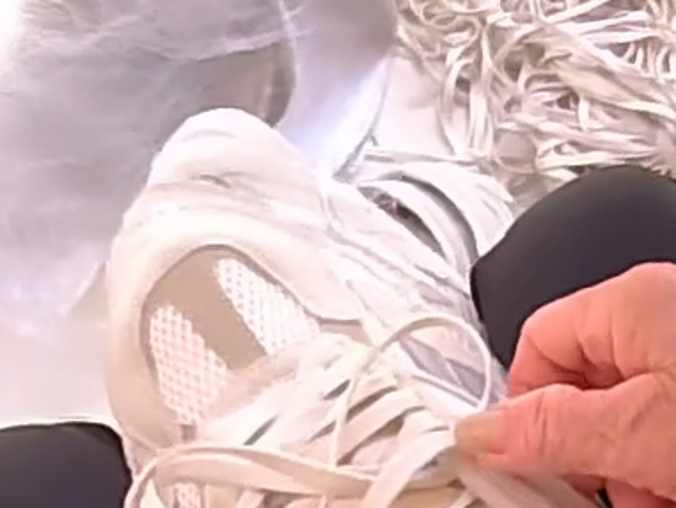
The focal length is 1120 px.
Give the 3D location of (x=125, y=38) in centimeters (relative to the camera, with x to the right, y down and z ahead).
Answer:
(-12.6, -13.1, 71.2)

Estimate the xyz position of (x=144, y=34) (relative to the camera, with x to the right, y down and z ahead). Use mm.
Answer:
(-116, -136, 722)

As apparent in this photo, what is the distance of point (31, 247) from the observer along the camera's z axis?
73.8 cm

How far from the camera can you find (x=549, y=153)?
830 mm

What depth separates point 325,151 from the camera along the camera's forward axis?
89.6cm

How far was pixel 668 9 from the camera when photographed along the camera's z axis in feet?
2.71

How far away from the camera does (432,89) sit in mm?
928

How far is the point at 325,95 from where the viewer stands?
2.911ft

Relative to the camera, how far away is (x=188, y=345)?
0.38m

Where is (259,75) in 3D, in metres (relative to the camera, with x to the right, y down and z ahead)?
(-0.054, -0.130, 0.838)

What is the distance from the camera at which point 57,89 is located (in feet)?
2.29

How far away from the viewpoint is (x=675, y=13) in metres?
0.82
